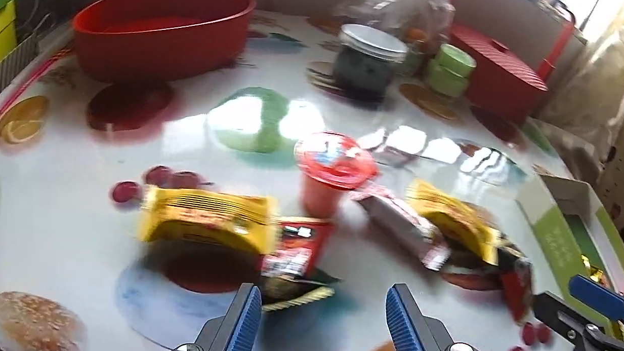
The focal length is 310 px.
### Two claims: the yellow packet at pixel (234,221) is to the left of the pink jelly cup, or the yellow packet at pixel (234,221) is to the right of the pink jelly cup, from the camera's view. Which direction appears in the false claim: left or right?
right

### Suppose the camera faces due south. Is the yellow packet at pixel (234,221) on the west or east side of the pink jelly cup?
east

